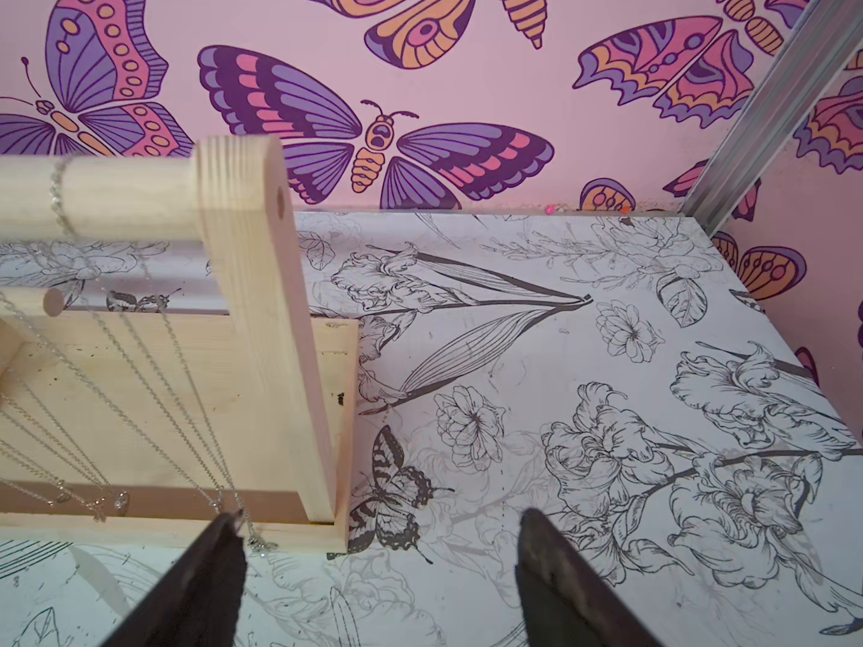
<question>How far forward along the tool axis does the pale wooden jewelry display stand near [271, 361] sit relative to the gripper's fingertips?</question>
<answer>Around 0.038 meters</answer>
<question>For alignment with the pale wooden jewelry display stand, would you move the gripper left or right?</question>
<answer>Left</answer>
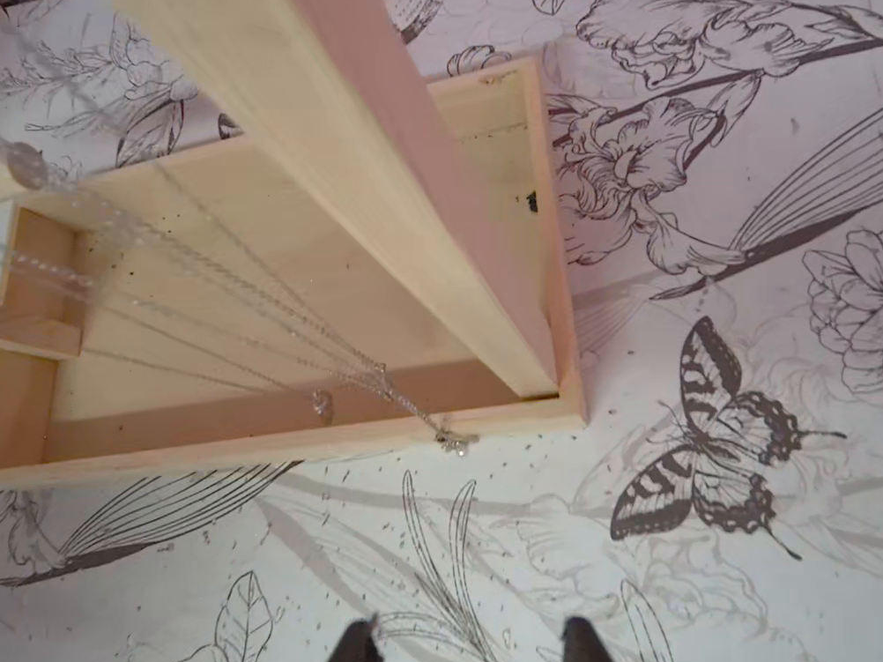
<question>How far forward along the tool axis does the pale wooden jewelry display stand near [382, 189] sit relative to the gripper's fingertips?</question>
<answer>Around 0.026 meters</answer>
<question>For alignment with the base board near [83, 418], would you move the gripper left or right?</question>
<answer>Left</answer>
